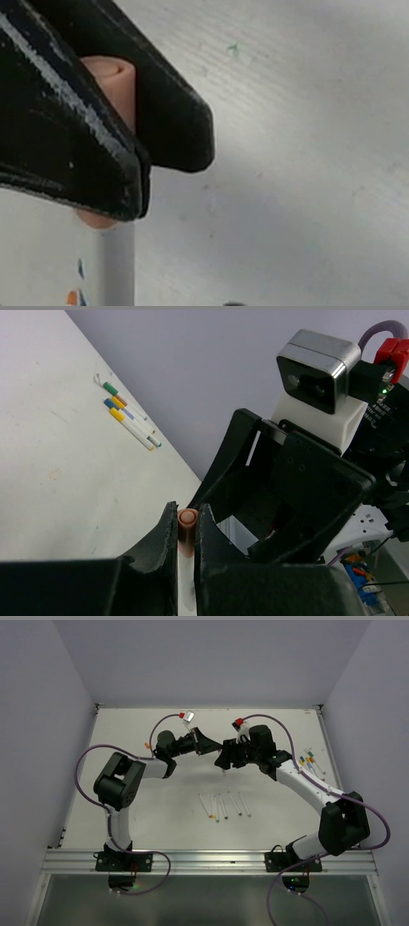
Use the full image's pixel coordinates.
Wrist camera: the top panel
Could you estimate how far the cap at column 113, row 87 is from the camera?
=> The camera is 4.2 inches from the cap at column 113, row 87.
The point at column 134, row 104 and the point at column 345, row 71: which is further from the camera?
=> The point at column 345, row 71 is more distant.
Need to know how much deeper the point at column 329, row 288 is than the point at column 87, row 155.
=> The point at column 329, row 288 sits 7.1 inches further back.
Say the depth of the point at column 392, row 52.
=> I'd say 11.6 inches.
